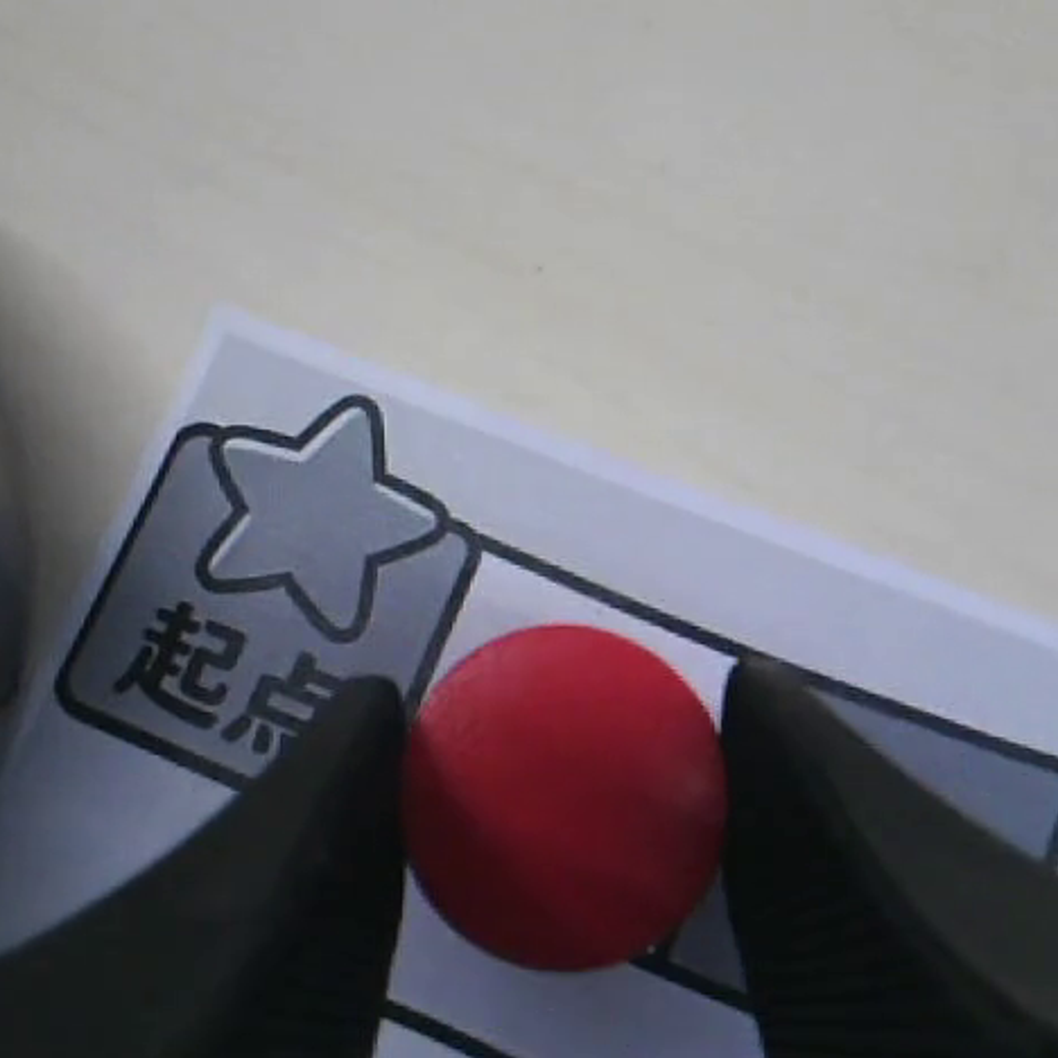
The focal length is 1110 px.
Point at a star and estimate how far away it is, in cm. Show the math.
Location: (322, 514)
Edge pixels: (214, 464), (421, 547)
Size in pixels = √((421 − 214)² + (547 − 464)²) = 223 px
Actual size ≈ 3.6 cm
Depth = focal length × actual size ÷ size in pixels = 1110 × 3.6 ÷ 223 = 17.9 cm
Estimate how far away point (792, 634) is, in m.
0.167
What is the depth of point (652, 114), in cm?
18.5
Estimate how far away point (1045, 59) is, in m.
0.183
